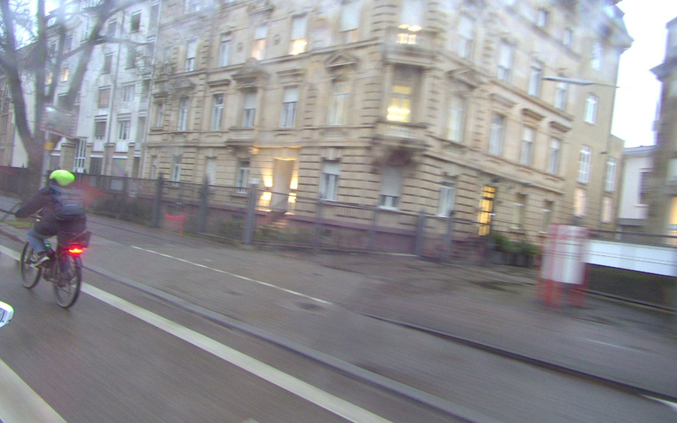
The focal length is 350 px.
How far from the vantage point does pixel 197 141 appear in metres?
22.5

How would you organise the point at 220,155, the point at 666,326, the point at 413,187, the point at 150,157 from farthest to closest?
the point at 150,157 > the point at 220,155 > the point at 413,187 > the point at 666,326

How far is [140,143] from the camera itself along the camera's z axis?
2626cm

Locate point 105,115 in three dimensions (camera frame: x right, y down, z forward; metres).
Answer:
(-20.05, -8.66, 29.69)

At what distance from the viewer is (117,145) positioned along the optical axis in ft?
92.9

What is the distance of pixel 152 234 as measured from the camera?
12598 millimetres

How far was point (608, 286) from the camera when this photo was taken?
379 inches

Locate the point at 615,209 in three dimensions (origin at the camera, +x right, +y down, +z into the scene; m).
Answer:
(20.83, -0.85, 26.36)

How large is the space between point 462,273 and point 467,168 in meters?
7.38

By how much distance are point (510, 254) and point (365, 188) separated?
25.8ft

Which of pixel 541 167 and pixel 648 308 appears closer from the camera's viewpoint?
pixel 648 308

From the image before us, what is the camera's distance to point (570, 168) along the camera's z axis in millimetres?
22815

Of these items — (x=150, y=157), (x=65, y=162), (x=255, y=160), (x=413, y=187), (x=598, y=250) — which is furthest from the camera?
(x=65, y=162)

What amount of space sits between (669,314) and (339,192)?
39.4 ft

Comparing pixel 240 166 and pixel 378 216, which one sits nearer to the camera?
pixel 378 216

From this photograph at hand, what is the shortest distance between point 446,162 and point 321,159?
609 centimetres

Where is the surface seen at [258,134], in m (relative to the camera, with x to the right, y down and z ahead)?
(-4.61, -4.70, 19.68)

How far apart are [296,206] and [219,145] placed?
7.22 meters

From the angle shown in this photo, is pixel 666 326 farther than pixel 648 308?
No

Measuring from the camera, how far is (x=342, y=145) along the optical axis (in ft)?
54.3

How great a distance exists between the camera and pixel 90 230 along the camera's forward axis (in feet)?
14.9

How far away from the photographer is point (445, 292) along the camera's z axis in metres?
8.14

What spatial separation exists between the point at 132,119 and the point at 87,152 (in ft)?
23.8
